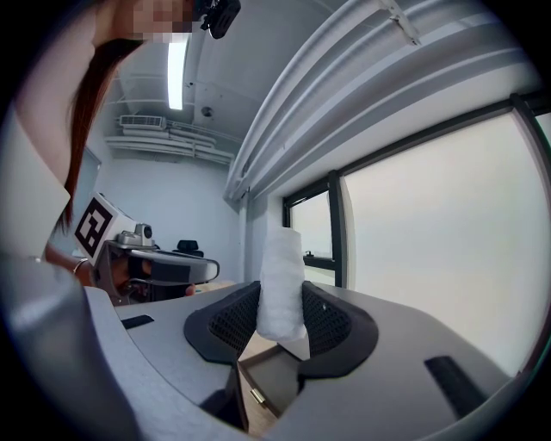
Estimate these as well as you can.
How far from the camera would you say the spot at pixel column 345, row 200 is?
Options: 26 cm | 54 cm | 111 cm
111 cm
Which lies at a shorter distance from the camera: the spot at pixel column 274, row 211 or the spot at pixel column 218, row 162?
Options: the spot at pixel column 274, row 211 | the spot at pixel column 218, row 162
the spot at pixel column 274, row 211
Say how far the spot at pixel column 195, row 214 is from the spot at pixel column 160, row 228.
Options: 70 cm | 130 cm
70 cm
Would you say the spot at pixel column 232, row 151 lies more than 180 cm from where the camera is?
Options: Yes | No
Yes
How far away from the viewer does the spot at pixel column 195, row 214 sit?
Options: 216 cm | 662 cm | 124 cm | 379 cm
216 cm
